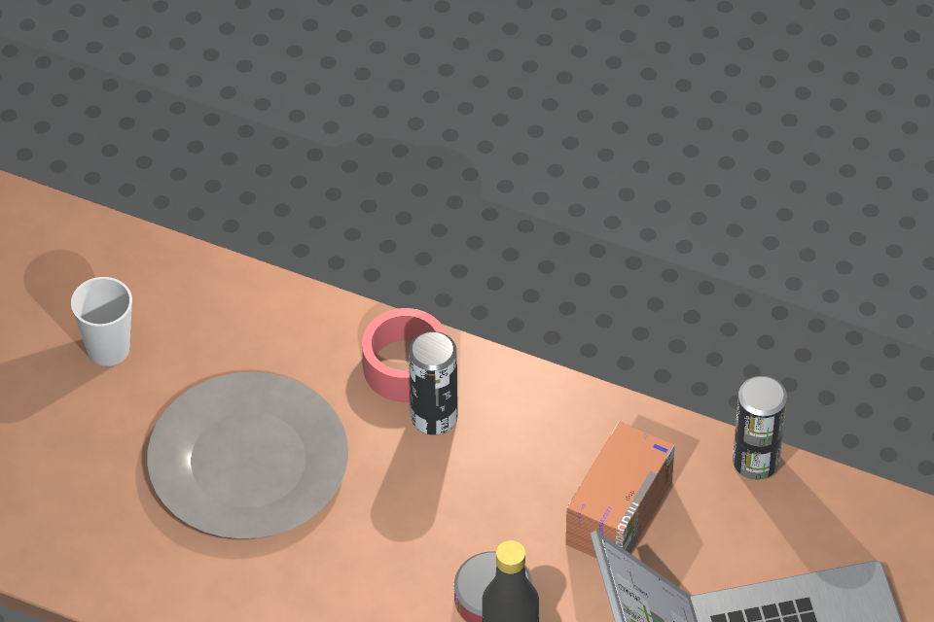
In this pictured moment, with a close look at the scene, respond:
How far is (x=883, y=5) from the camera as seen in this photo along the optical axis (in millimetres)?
5753

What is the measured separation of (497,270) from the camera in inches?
214.77

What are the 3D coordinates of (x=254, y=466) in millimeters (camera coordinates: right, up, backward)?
(-238, -174, -4169)

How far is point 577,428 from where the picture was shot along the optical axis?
420.1 centimetres

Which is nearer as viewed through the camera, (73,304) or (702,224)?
(73,304)

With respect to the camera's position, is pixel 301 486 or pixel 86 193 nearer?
pixel 301 486

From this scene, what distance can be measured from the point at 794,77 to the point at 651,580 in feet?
6.03

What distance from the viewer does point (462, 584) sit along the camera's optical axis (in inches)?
158.98

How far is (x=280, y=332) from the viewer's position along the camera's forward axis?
4.28 metres

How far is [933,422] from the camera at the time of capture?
5.29m

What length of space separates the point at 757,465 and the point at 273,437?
1.782 feet

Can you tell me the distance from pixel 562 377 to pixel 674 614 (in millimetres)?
377

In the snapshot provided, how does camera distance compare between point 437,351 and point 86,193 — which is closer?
point 437,351

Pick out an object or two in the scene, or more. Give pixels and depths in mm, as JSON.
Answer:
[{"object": "can", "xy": [433, 383], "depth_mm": 4110}, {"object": "cup", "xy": [104, 319], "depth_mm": 4263}]

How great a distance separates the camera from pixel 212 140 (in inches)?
220.61

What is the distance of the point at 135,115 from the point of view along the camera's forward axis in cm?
563.3

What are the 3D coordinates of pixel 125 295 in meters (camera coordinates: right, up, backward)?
(-0.386, 0.017, -4.214)

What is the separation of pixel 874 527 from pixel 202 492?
2.446 feet
